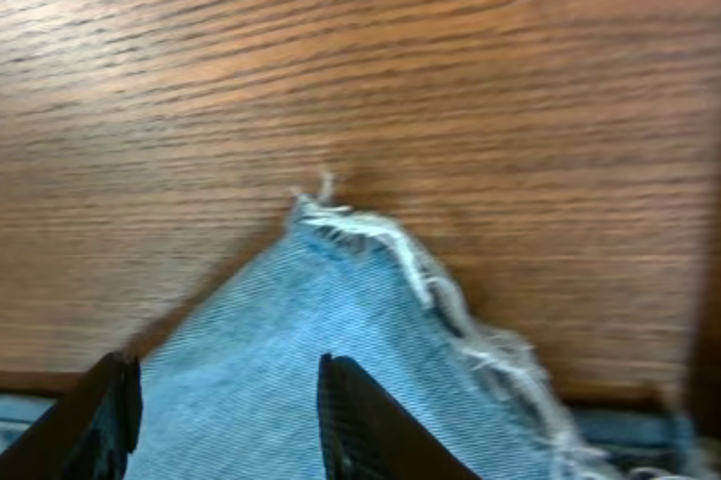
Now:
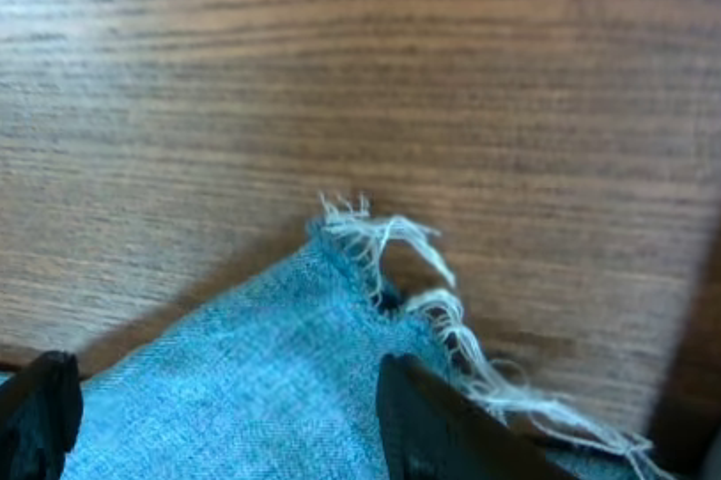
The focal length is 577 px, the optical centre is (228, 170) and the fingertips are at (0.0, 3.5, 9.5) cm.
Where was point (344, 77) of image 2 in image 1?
[333, 105]
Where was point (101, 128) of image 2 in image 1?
[123, 181]
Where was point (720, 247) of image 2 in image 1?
out of view
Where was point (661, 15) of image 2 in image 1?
[620, 8]
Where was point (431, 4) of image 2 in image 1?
[401, 28]
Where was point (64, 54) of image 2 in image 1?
[80, 118]
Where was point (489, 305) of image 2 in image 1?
[506, 301]
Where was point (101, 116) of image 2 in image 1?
[121, 169]
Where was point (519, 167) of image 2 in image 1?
[511, 168]
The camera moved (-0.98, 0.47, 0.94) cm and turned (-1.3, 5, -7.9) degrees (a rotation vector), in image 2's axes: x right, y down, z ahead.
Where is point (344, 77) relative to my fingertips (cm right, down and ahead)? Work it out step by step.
Match in image 1: (333, 105)
Lens distortion: small
Without the rotation = (333, 105) rotated by (1.3, -5, 7.9) degrees = (291, 104)
Parallax in x = 291 - 344 = -53 px
Pixels from centre = 291 - 228 = 63 px
Depth = (focal length * move right - pixels from centre * move ahead) / parallax = (577 * (-0.98) - 63 * 0.94) / (-53) = (-565.46 - 59.22) / (-53) = -624.68 / (-53) = 11.8 cm
Right of the camera = (x - centre x) * depth / focal length = (344 - 228) * 11.8 / 577 = 2.4 cm
Down from the camera = (y - centre y) * depth / focal length = (77 - 170) * 11.8 / 577 = -1.9 cm
Offset = (right, down, depth) - fingertips = (2.4, -1.9, 11.8) - (0.0, 3.5, 9.5) = (2.4, -5.4, 2.3) cm
Would closing now pinch that exact spot? no
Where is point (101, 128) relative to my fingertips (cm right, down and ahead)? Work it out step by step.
Match in image 1: (123, 181)
Lens distortion: small
Without the rotation = (123, 181) rotated by (1.3, -5, 7.9) degrees = (71, 150)
Parallax in x = 71 - 101 = -30 px
Pixels from centre = 71 - 228 = -157 px
Depth = (focal length * move right - pixels from centre * move ahead) / parallax = (577 * (-0.98) - (-157) * 0.94) / (-30) = (-565.46 - (-147.58)) / (-30) = -417.88 / (-30) = 13.9 cm
Right of the camera = (x - centre x) * depth / focal length = (101 - 228) * 13.9 / 577 = -3.1 cm
Down from the camera = (y - centre y) * depth / focal length = (128 - 170) * 13.9 / 577 = -1.0 cm
Offset = (right, down, depth) - fingertips = (-3.1, -1.0, 13.9) - (0.0, 3.5, 9.5) = (-3.1, -4.5, 4.4) cm
Would closing now pinch that exact spot? no
